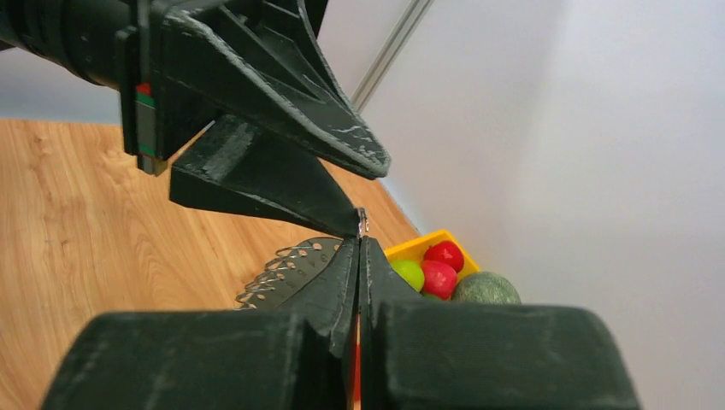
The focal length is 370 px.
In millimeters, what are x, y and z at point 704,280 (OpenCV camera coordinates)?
(503, 113, 530)

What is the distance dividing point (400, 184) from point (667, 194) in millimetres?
495

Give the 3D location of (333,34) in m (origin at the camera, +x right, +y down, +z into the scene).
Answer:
(-0.052, -0.341, 0.740)

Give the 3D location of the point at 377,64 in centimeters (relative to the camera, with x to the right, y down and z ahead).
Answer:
(4.4, -32.9, 87.1)

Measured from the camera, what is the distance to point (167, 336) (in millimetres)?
33

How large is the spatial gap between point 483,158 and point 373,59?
13.83 inches

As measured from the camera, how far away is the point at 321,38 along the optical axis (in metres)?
0.73

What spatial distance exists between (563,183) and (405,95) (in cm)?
39.2

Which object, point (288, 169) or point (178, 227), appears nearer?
point (288, 169)

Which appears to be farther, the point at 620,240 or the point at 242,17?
the point at 620,240

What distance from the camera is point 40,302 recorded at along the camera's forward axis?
37.2 cm

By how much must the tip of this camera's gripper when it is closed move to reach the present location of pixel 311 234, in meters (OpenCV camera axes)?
(-0.077, 0.038, 0.499)

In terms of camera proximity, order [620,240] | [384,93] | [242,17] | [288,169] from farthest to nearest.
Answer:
[384,93]
[620,240]
[288,169]
[242,17]

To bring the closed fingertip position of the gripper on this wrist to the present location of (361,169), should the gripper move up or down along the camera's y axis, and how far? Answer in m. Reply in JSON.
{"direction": "up", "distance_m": 0.029}

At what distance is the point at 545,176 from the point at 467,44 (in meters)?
0.31

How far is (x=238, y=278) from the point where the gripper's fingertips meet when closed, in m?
0.41

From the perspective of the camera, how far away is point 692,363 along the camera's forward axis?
54.5 centimetres

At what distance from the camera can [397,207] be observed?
0.86 meters

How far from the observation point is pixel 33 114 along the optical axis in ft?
1.80

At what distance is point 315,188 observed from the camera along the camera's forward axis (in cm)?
15.9

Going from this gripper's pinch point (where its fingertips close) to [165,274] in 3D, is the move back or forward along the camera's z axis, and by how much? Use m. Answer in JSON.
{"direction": "forward", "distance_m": 0.311}

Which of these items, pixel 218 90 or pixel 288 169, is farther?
pixel 288 169

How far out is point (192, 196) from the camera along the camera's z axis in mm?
150

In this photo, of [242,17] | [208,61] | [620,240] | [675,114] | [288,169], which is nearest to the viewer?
[208,61]

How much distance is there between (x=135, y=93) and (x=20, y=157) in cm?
49.0

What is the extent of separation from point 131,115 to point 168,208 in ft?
1.46

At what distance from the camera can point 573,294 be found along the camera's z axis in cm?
64.7
